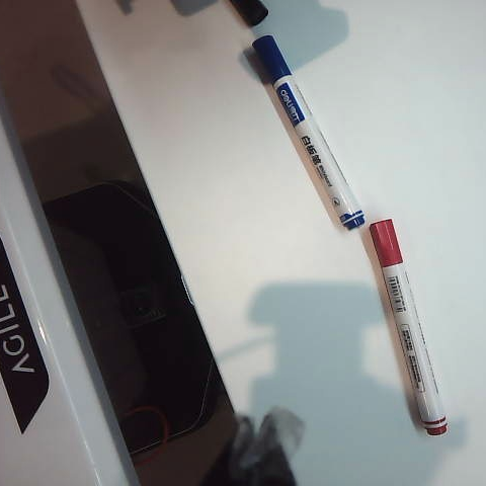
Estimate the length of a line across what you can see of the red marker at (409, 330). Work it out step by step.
Real size ≈ 14.6 cm
Endpoints: (379, 221), (438, 435)
Apparent size = √((438 - 379)² + (435 - 221)²) = 222 px
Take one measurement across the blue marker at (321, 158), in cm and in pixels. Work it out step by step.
Real size ≈ 14.5 cm
Endpoints: (259, 37), (356, 227)
Apparent size = √((356 - 259)² + (227 - 37)²) = 213 px
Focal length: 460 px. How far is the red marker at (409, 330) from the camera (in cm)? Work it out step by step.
Distance from the camera = focal length × real size / apparent size = 460 × 14.6 / 222 = 30.3 cm
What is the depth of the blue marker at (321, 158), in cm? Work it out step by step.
Distance from the camera = focal length × real size / apparent size = 460 × 14.5 / 213 = 31.3 cm
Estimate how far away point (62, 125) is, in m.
1.090
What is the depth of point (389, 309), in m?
0.321
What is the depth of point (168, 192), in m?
0.316
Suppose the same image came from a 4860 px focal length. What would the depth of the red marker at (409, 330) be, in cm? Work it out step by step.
Distance from the camera = focal length × real size / apparent size = 4860 × 14.6 / 222 = 319.6 cm
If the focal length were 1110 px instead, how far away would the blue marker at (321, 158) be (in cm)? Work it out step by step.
Distance from the camera = focal length × real size / apparent size = 1110 × 14.5 / 213 = 75.6 cm
